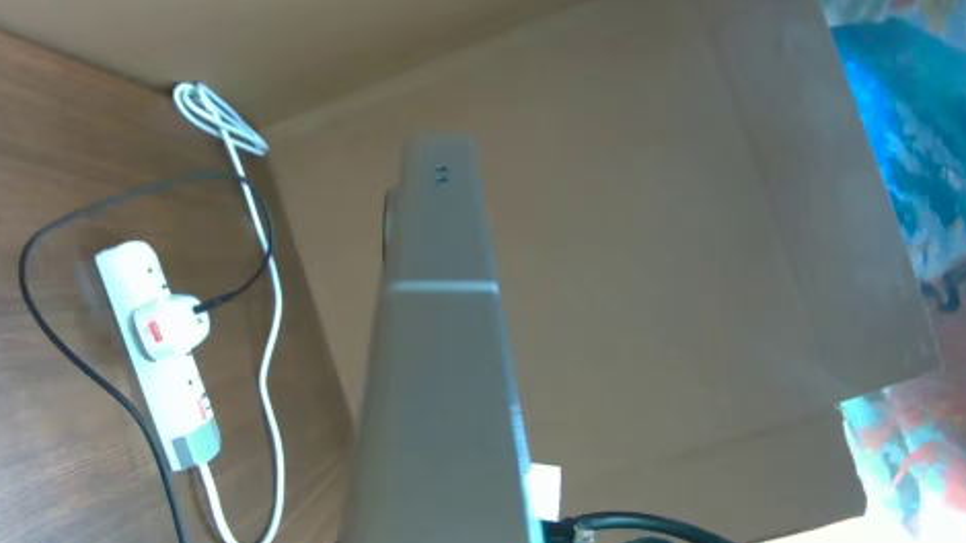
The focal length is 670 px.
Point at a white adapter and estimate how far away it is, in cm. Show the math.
Pixel: (163, 328)
Opposite edges: (135, 241), (211, 457)
Span in the image = sqrt((211 - 135)^2 + (457 - 241)^2) = 229 px
True span ≈ 20.0 cm
Distance = focal length * true span / span in the image = 670 * 20.0 / 229 = 58.5 cm
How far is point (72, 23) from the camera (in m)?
0.569
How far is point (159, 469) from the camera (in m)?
0.556
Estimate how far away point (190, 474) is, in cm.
59.2
